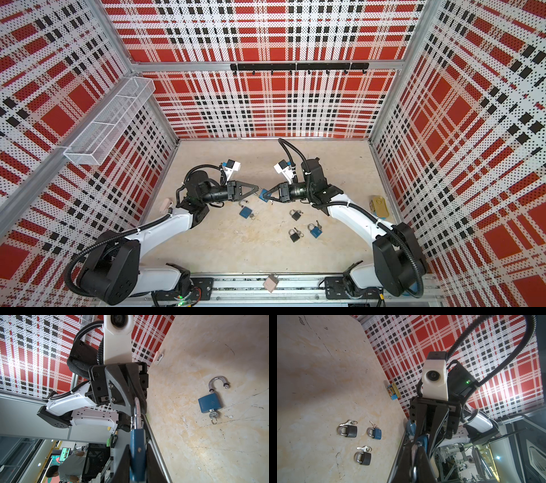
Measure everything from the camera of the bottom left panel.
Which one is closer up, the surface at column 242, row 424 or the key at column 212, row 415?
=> the surface at column 242, row 424
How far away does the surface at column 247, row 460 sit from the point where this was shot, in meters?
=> 0.178 metres
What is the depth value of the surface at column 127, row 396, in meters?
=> 0.105 metres
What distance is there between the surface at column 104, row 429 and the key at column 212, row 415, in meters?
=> 0.906 metres
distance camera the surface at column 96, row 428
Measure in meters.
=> 0.917 metres
